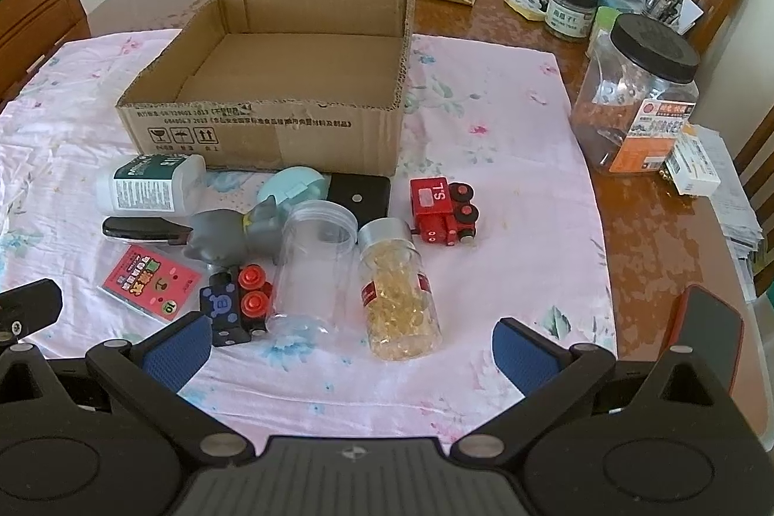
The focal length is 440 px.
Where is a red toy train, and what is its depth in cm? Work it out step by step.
Position in the image: (444, 213)
Edge pixels: (443, 177), (446, 244)
Size in the image = √((446 - 443)² + (244 - 177)²) = 67 px
Real size ≈ 5.3 cm
Distance from the camera = focal length × real size / size in the image = 440 × 5.3 / 67 = 34.8 cm
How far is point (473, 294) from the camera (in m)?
0.31
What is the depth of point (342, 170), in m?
0.37
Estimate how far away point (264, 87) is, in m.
0.44
